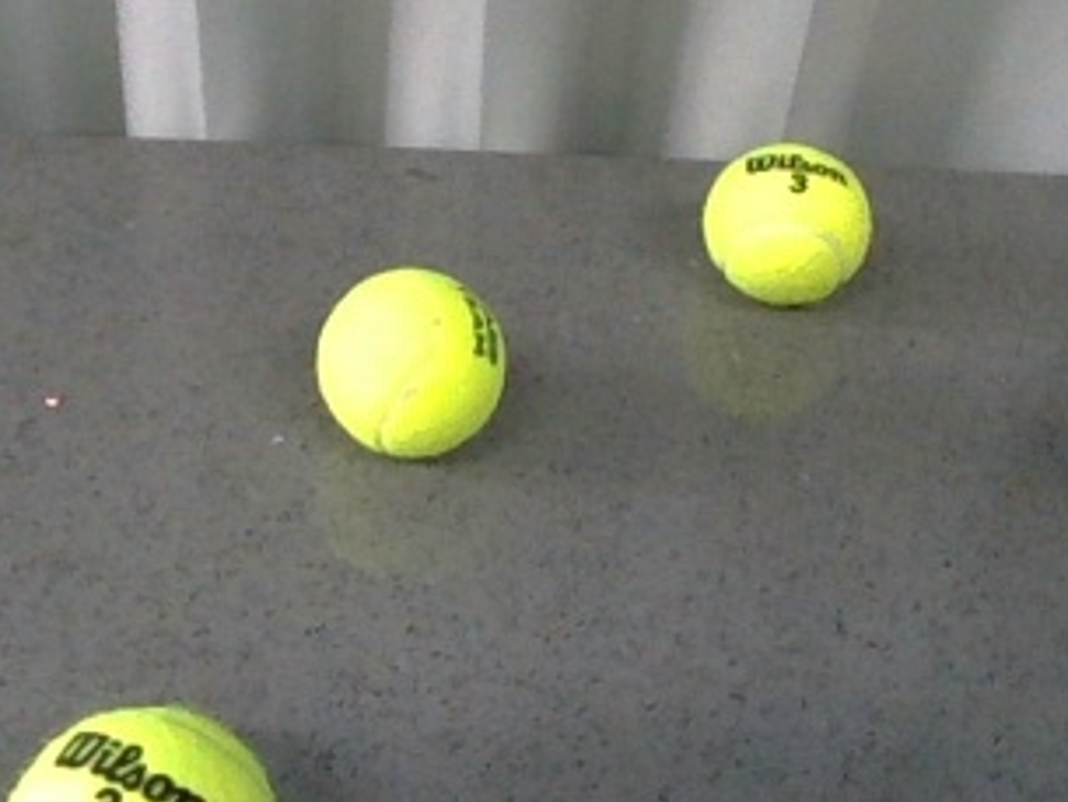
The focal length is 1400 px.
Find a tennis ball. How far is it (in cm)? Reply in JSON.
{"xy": [407, 344], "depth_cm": 47.5}
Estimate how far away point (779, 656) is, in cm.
43.8
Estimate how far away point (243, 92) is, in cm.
69.2
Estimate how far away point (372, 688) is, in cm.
41.9
